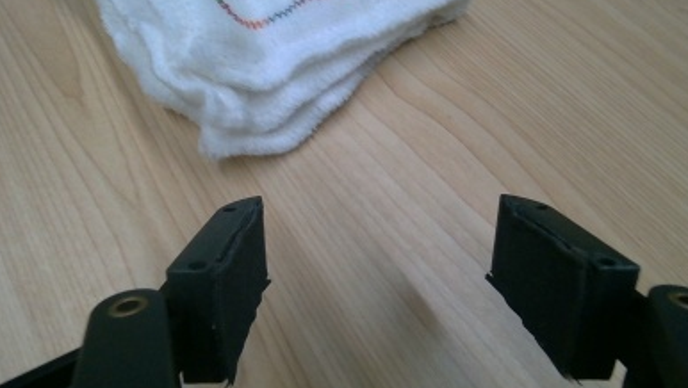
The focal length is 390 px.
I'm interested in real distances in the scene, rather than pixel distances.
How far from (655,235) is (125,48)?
0.706 ft

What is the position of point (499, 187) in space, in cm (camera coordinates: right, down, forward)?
(6.0, -0.2, 14.9)

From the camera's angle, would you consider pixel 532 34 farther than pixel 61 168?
Yes

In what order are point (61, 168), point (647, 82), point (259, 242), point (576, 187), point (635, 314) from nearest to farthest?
1. point (635, 314)
2. point (259, 242)
3. point (61, 168)
4. point (576, 187)
5. point (647, 82)

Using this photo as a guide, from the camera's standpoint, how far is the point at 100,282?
4.51 inches

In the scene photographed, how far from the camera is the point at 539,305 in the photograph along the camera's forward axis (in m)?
0.079

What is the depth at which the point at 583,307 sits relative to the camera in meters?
0.067

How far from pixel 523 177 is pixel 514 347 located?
66 millimetres

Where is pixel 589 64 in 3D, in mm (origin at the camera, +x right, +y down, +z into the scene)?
(121, -64, 189)

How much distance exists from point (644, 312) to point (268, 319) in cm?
9.1

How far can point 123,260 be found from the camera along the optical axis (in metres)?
0.118

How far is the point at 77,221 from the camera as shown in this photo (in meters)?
0.122

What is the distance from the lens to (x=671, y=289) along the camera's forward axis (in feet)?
0.213

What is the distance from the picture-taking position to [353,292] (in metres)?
0.123

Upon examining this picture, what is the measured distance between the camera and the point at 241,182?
0.135 meters

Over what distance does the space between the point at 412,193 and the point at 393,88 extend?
0.050 metres

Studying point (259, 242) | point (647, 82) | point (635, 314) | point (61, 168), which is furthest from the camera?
point (647, 82)

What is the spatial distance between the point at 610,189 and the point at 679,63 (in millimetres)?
103

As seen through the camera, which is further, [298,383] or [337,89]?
[337,89]

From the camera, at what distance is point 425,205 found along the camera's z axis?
141mm

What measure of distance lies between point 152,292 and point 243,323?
0.065 feet

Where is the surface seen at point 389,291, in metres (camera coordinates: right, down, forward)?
(0.015, 0.031, 0.125)

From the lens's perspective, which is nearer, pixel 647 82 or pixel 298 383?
pixel 298 383
